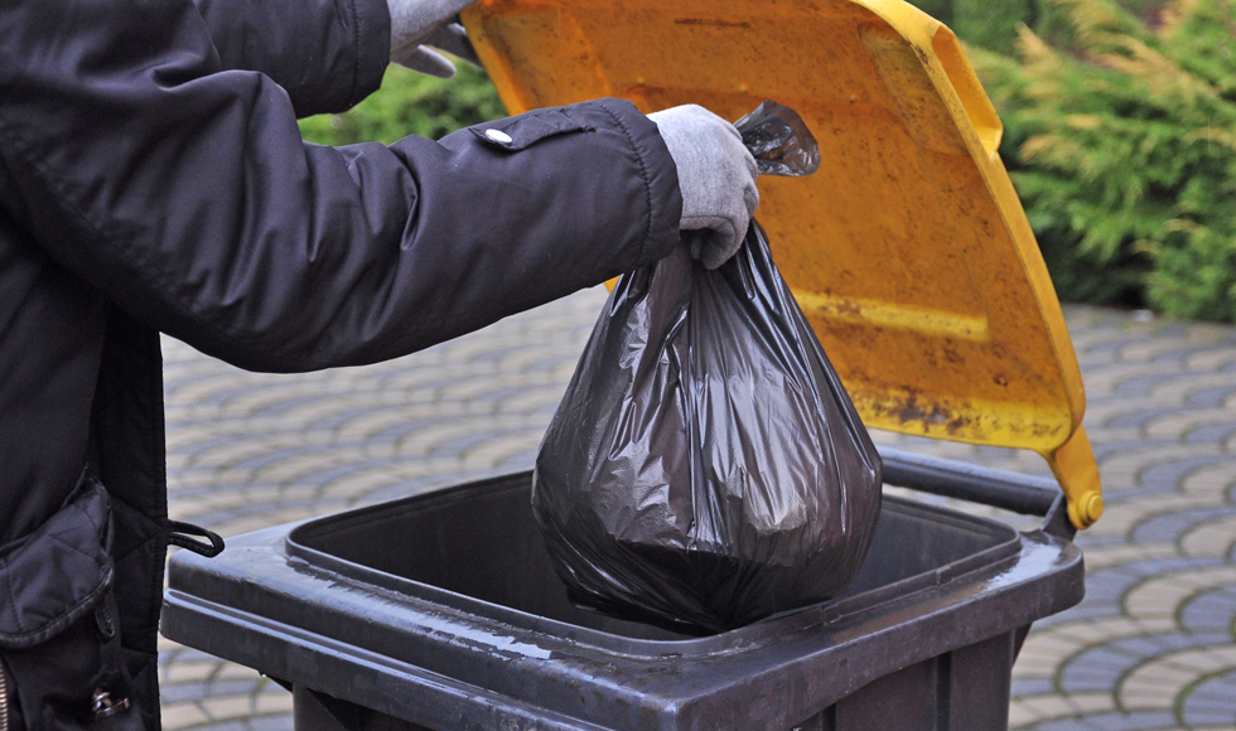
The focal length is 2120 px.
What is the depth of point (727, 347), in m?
1.813
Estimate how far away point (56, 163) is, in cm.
146.8
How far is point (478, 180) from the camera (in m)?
1.564
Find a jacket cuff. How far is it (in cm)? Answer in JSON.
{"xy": [652, 178], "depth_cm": 160.6}
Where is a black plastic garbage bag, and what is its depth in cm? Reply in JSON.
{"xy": [706, 453], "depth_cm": 176.7}
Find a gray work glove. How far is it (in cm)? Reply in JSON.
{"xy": [710, 180], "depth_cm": 165.8}
